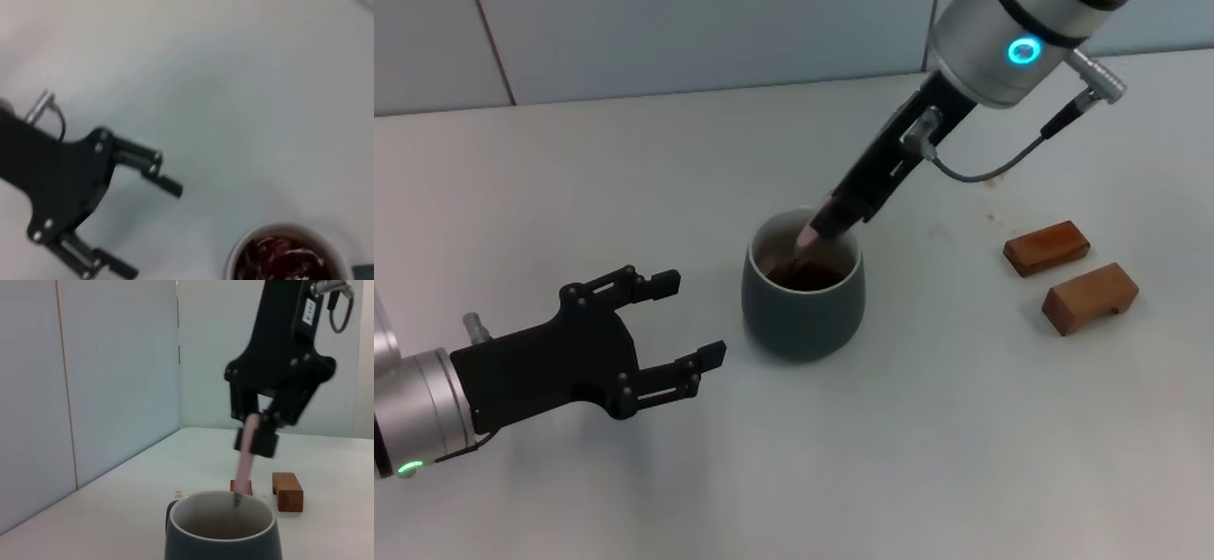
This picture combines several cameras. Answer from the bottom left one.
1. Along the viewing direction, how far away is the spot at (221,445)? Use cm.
74.3 cm
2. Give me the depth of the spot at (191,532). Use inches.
11.6 in
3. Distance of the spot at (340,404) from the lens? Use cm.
79.0 cm
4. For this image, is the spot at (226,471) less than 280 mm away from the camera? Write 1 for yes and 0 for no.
0
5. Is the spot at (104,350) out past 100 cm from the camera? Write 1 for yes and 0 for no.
0
